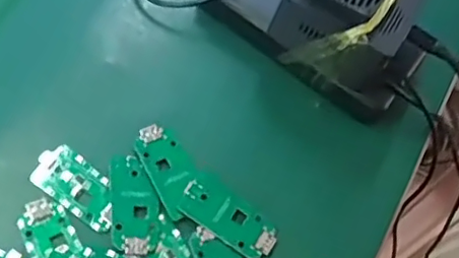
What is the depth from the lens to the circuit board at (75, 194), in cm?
36.8
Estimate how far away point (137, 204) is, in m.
0.360
